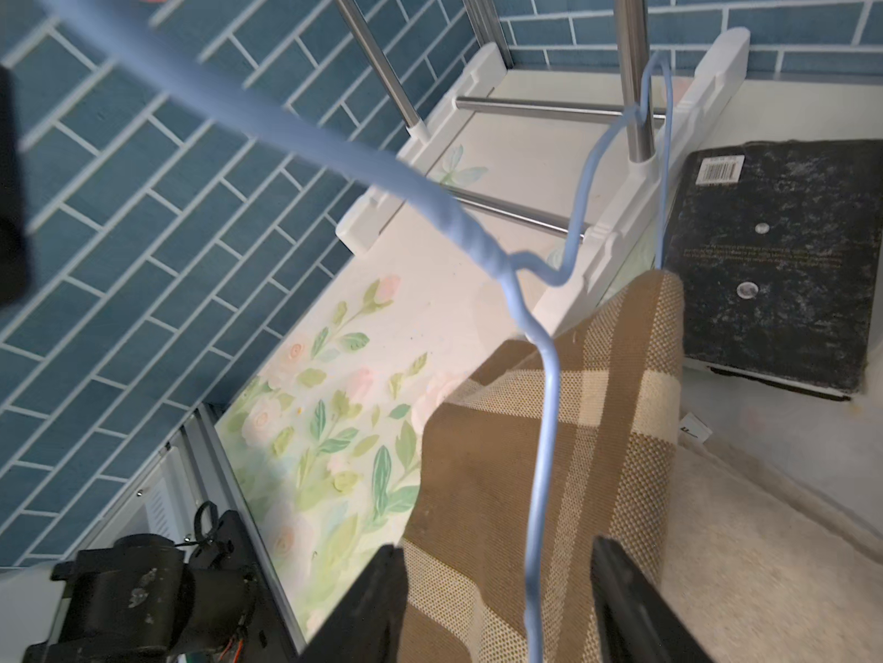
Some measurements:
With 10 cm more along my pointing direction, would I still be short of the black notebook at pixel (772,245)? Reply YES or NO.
YES.

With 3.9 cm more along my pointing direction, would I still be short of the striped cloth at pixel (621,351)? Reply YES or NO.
YES.

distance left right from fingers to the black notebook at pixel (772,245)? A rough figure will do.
Right: 24 cm.

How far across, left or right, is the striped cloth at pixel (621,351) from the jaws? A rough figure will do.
Right: 6 cm.

